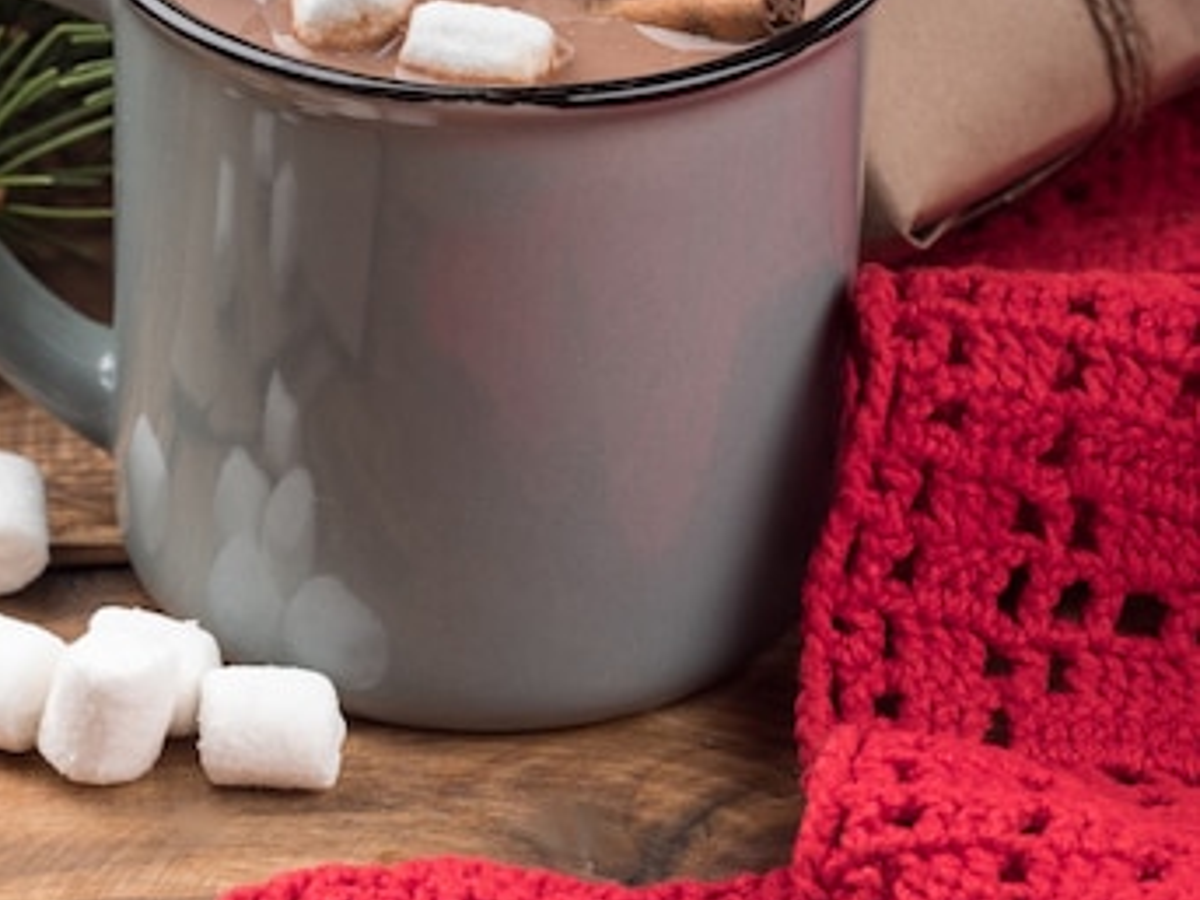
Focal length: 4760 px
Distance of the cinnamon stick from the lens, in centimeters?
around 49.3 centimetres
